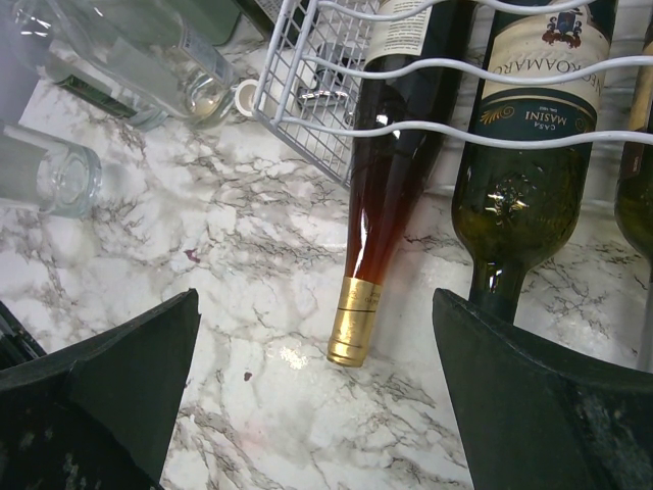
Would shifting the gold cap at <359, 295> a little to the left in the picture bring it closer to the dark green bottle at <634, 204> there?
no
Suppose a bug flipped the camera feed horizontally. Would the amber wine bottle at <393, 163> then show up to the left or right of the dark green bottle at <634, 204>?
right
Turn the image upside down: which of the gold cap at <359, 295> or the dark green bottle at <634, 204> would now appear lower?
the dark green bottle
